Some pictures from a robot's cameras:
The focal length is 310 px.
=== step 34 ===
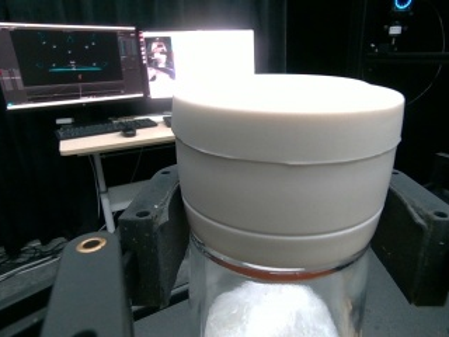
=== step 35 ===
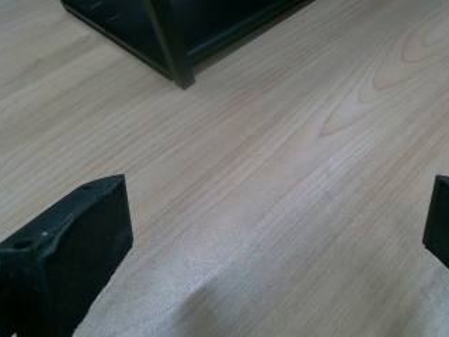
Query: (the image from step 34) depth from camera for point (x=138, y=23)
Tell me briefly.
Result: Point (x=138, y=23) sits about 1.60 m away.
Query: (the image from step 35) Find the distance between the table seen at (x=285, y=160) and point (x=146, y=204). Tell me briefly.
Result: It's about 0.07 m.
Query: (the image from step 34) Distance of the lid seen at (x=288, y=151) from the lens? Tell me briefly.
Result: It's 0.05 m away.
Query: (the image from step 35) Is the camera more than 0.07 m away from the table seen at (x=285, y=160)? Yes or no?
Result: Yes.
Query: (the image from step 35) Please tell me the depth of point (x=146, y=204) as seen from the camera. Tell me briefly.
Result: It's about 0.15 m away.
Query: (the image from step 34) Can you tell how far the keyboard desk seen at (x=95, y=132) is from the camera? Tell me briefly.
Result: That's 1.36 m.
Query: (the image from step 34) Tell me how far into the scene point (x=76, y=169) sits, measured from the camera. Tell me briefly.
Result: About 1.72 m.
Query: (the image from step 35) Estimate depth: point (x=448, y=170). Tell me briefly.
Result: Roughly 0.13 m from the viewpoint.
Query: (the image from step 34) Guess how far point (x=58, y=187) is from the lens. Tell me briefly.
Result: It's about 1.73 m away.
